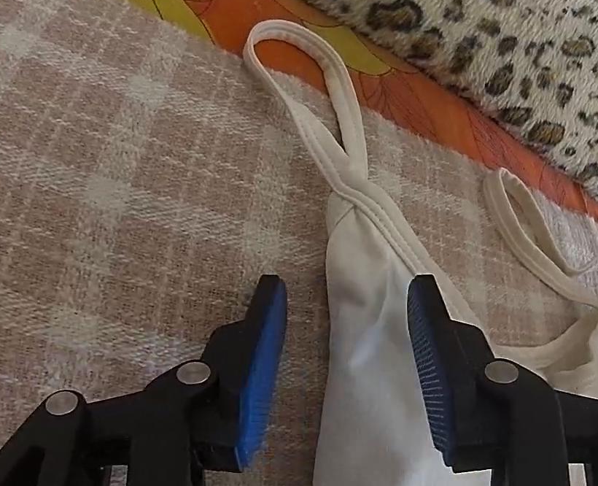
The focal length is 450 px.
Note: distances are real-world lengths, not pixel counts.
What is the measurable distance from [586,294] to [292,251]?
0.589ft

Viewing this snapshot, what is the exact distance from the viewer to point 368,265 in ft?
0.43

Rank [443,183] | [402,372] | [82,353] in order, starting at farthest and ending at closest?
[443,183]
[402,372]
[82,353]

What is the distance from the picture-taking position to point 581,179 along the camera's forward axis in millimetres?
278

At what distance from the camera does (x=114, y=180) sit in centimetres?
11.9

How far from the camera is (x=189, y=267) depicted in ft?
0.40

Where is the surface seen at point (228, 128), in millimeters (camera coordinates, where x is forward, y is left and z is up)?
(144, 24, 37)

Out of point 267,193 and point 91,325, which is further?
point 267,193

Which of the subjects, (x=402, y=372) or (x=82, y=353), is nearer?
(x=82, y=353)

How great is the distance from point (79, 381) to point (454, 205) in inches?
6.40

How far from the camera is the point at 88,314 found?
105 mm

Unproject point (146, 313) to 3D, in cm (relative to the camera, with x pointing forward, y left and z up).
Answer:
(11.3, 4.0, -1.9)

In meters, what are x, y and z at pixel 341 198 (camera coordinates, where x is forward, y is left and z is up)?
(0.142, -0.013, 0.014)

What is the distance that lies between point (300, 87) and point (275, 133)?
2.8 cm

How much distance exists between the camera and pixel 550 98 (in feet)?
0.74

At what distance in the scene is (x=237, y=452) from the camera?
7.2 centimetres

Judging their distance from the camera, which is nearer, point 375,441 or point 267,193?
point 375,441

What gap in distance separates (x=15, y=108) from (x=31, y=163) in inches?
0.75

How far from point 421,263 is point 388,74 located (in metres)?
0.12

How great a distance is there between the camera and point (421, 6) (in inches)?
7.36

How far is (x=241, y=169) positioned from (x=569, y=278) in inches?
7.44

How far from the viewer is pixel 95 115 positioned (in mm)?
121

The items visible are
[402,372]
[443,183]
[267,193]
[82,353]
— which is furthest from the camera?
[443,183]
